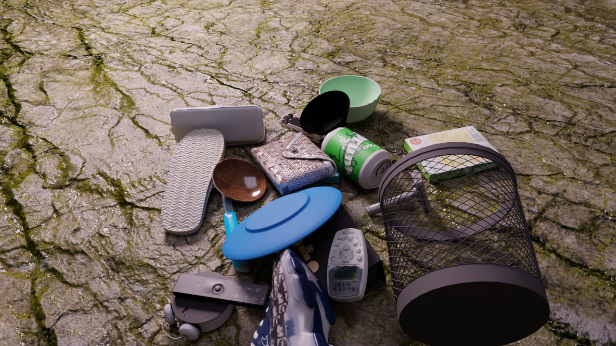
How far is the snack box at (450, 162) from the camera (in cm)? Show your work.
Edges: (418, 167), (497, 150)
Real span across the view ≈ 17.6 cm
Span in the image = √((497 - 418)² + (167 - 150)²) = 81 px
Focal length ≈ 440 px
Distance = focal length × real span / span in the image = 440 × 17.6 / 81 = 95.6 cm
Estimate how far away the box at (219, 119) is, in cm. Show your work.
Edges: (172, 126), (264, 124)
Real span across the view ≈ 21.7 cm
Span in the image = √((264 - 172)² + (126 - 124)²) = 92 px
Distance = focal length × real span / span in the image = 440 × 21.7 / 92 = 103.8 cm
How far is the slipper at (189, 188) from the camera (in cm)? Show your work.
Edges: (207, 128), (173, 234)
Real span across the view ≈ 23.0 cm
Span in the image = √((207 - 173)² + (234 - 128)²) = 111 px
Distance = focal length × real span / span in the image = 440 × 23.0 / 111 = 91.2 cm
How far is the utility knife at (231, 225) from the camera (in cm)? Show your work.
Edges: (222, 194), (243, 272)
Real span across the view ≈ 15.4 cm
Span in the image = √((243 - 222)² + (272 - 194)²) = 81 px
Distance = focal length × real span / span in the image = 440 × 15.4 / 81 = 83.7 cm
